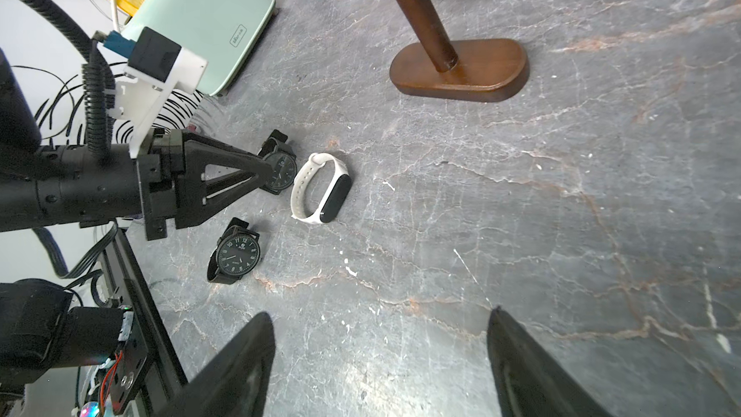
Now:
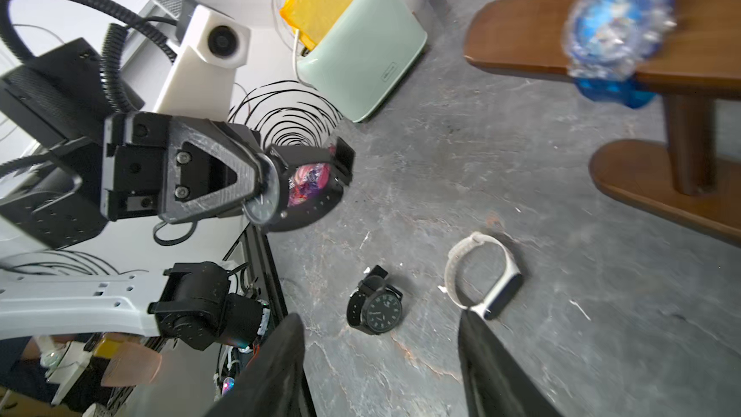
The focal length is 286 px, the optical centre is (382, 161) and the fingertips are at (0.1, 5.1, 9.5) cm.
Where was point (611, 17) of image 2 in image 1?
out of view
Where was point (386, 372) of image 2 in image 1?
[250, 309]
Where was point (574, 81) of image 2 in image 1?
out of view
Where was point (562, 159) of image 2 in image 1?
[378, 76]
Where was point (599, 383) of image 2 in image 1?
[400, 232]
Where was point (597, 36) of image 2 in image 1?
out of view
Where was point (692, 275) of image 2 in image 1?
[451, 130]
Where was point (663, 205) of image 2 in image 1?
[432, 85]
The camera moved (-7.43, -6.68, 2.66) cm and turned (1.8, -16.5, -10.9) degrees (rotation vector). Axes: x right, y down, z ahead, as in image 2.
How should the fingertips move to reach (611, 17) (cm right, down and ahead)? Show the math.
In image 1: out of view, so can't triangulate
Depth ≈ 12.4 cm
Right of the camera ≈ 10.0 cm
Down from the camera ≈ -5.9 cm
From the fingertips = (right, down, depth) - fingertips = (10.0, -5.9, 12.4) - (0.1, 5.1, 9.5) = (9.9, -11.0, 2.9) cm
Between the fingers? no
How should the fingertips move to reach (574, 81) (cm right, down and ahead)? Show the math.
In image 1: out of view, so can't triangulate
Depth ≈ 14.4 cm
Right of the camera ≈ 9.7 cm
Down from the camera ≈ -3.8 cm
From the fingertips = (right, down, depth) - fingertips = (9.7, -3.8, 14.4) - (0.1, 5.1, 9.5) = (9.6, -8.9, 4.9) cm
Between the fingers? no
